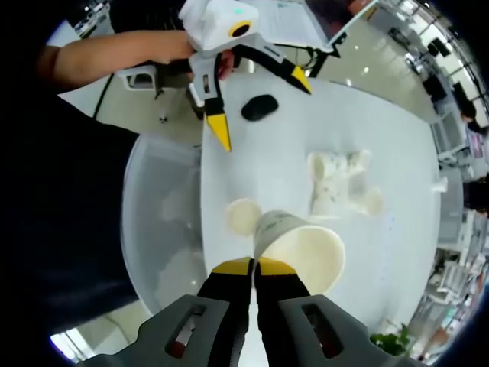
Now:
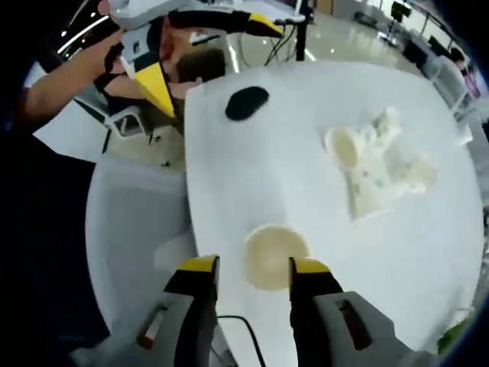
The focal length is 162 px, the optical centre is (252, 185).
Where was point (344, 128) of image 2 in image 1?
[321, 154]
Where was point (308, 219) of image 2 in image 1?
[279, 206]
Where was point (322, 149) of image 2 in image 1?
[303, 160]
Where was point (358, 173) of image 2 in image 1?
[321, 187]
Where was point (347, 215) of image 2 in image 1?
[307, 210]
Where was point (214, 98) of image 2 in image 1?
[234, 92]
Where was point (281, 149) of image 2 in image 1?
[275, 153]
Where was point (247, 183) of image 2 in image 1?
[245, 171]
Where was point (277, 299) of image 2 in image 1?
[247, 254]
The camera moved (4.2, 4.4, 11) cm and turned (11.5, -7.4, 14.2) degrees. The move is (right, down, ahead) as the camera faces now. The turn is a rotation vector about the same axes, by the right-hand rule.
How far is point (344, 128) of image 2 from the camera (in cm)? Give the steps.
Same point in image 1: (321, 154)
Lens distortion: too large to triangulate
Depth ≈ 21.1 cm
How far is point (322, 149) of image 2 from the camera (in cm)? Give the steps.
Same point in image 1: (303, 160)
Lens distortion: too large to triangulate
Depth ≈ 26.8 cm
